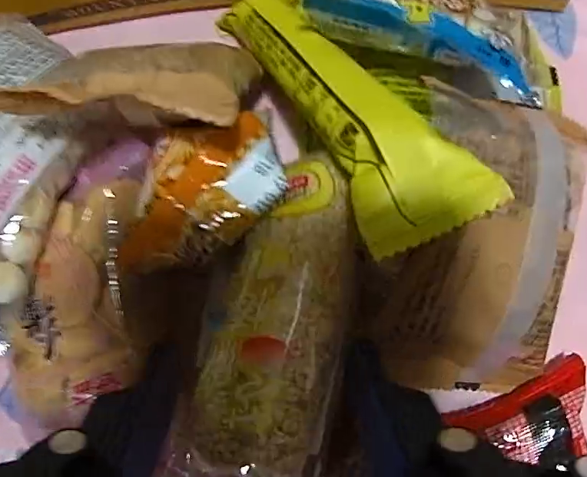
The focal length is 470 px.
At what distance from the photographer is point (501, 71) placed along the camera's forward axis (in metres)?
0.12

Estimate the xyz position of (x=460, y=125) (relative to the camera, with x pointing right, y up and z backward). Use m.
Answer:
(0.046, 0.031, -0.122)

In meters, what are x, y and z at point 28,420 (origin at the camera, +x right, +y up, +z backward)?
(-0.105, -0.074, -0.158)

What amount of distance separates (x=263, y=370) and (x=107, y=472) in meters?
0.04

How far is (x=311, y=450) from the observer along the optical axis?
0.10 meters

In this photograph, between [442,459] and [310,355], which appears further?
[310,355]

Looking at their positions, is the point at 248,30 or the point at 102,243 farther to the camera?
the point at 248,30

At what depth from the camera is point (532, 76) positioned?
153 mm

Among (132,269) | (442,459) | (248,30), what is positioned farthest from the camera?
(248,30)

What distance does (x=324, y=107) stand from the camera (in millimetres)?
125

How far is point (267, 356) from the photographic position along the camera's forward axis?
0.348ft

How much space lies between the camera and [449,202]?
0.345 ft

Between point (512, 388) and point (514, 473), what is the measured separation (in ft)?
0.22

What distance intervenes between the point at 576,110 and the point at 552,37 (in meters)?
0.04

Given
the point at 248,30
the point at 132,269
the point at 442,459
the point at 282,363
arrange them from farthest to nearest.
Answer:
the point at 248,30, the point at 132,269, the point at 282,363, the point at 442,459

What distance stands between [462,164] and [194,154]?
0.07 metres

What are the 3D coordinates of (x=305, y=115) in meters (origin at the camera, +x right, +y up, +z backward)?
(0.004, 0.035, -0.133)

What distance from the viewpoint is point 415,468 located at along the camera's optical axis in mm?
73

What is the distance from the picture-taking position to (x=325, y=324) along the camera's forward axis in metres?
0.11

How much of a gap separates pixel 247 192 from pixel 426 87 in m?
0.07

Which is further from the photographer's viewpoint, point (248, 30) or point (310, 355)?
point (248, 30)

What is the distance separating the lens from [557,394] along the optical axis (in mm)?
122

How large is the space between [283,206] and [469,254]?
0.162 feet
